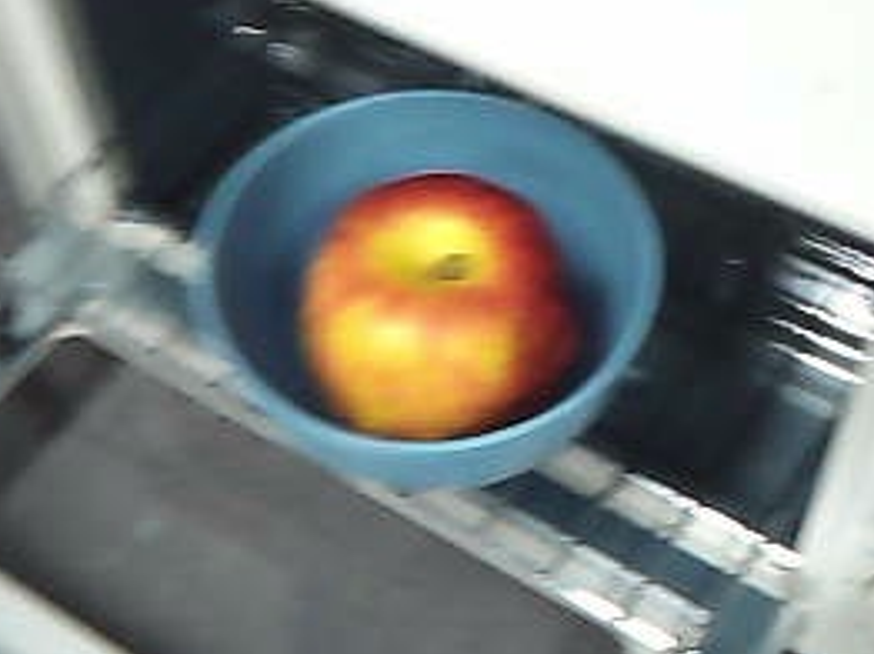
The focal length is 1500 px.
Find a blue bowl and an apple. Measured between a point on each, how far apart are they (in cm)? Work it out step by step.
Blue bowl: pixel (265, 218), depth ≈ 41.6 cm
Apple: pixel (435, 305), depth ≈ 37.1 cm
Offset in the image plane ≈ 5.5 cm
Depth offset = 41.6 - 37.1 = 4.5 cm
Distance = √(offset in the image plane² + depth offset²) = √(5.5² + 4.5²) = 7.1 cm
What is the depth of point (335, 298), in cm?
37.9
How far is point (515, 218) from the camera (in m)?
0.385
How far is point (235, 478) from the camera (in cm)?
52.0
